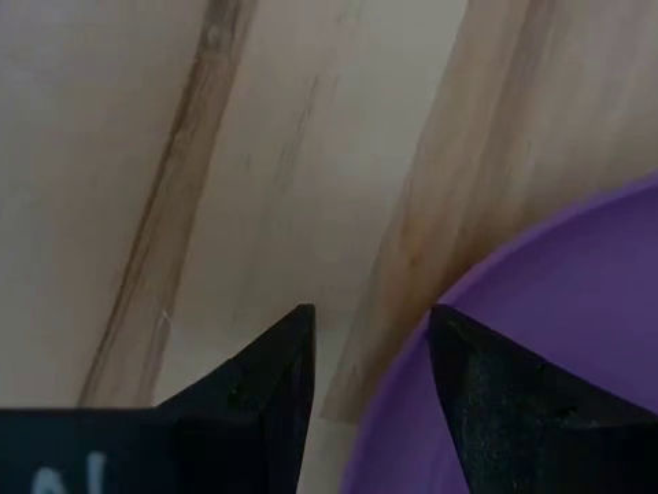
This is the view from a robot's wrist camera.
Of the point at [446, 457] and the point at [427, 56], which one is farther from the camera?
The point at [446, 457].

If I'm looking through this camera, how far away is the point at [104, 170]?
8.9 cm.

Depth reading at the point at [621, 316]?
10.9 cm.

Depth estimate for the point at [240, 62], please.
8.9 cm.

